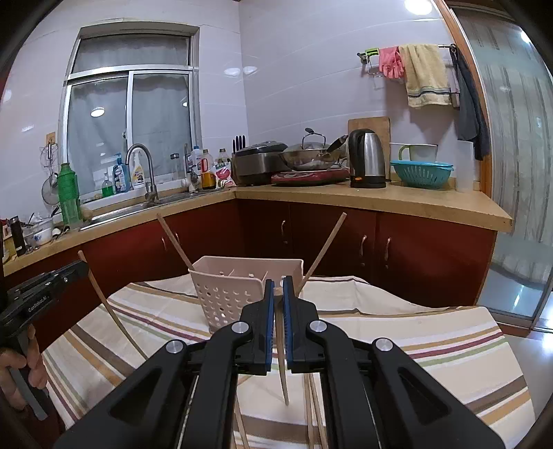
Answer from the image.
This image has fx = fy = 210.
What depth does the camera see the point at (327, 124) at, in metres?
1.171
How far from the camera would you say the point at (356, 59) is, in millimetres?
864
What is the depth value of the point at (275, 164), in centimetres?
112.6
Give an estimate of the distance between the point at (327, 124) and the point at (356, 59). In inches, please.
19.1
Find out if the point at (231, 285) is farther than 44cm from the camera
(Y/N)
N.
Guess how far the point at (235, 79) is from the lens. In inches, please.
58.9
